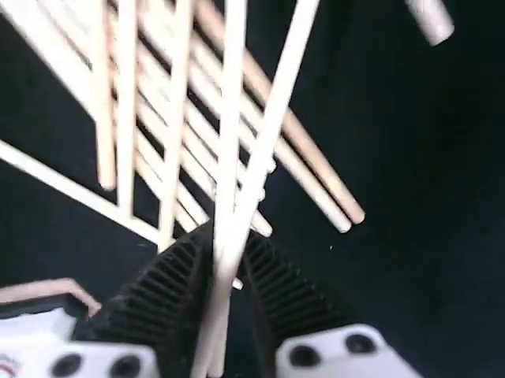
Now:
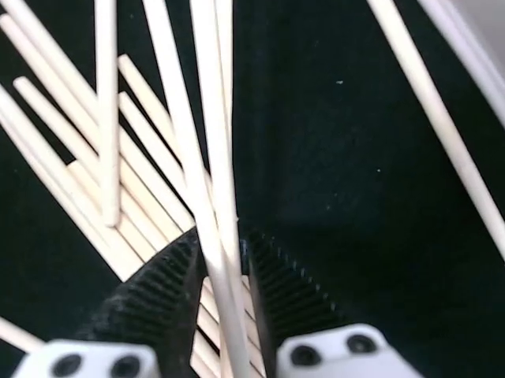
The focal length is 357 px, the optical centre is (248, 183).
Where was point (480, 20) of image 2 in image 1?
out of view
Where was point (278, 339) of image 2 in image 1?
on the gripper
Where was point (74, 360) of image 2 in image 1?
on the gripper
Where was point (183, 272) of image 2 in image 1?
on the gripper
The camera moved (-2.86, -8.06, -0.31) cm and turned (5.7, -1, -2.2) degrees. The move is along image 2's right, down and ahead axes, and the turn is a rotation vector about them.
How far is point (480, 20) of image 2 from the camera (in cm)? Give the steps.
Same point in image 1: out of view, so can't triangulate
Depth ≈ 11.0 cm
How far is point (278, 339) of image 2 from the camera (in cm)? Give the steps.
Same point in image 1: it moves with the camera, so can't triangulate
Depth ≈ 8.3 cm
